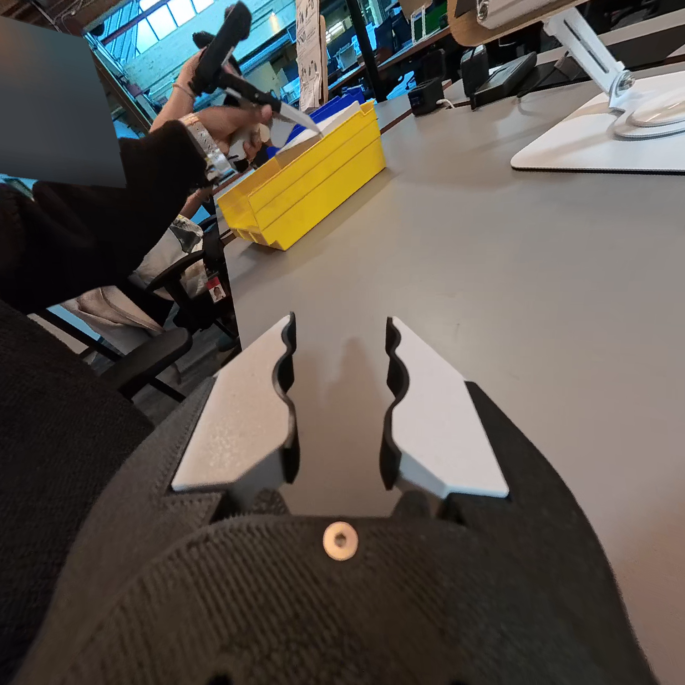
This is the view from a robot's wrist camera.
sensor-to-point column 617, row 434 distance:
13.2 cm
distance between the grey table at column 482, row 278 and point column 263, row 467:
23.3 cm
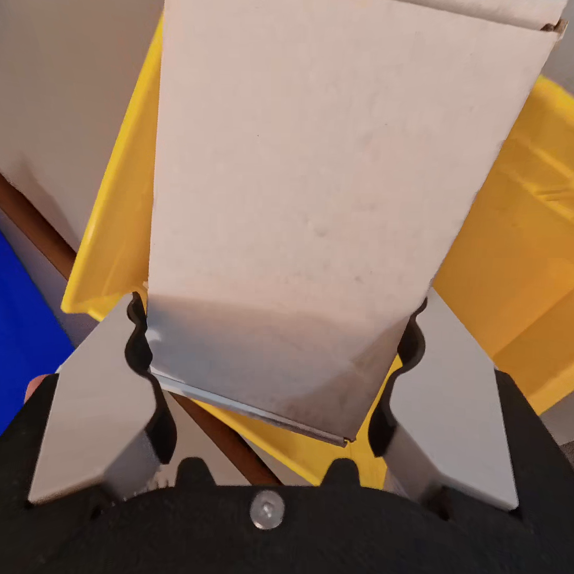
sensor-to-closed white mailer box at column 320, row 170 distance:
9.7 cm
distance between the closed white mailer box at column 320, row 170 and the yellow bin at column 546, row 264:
21.2 cm
